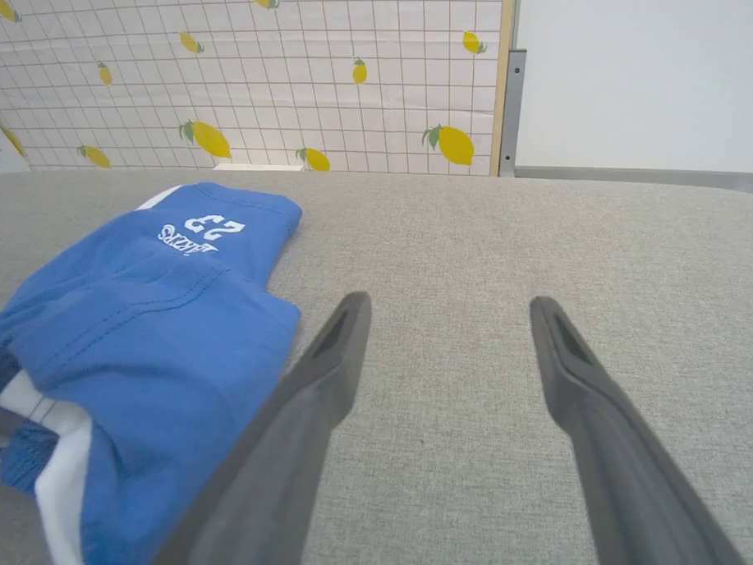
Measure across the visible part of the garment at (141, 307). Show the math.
Real size ≈ 25.6 cm
Opposite edges: (13, 485), (228, 188)
Apparent size = sqrt((228 - 13)^2 + (485 - 188)^2) = 367 px
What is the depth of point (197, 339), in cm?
18.8
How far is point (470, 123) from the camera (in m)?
0.890
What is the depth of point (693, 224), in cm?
37.2
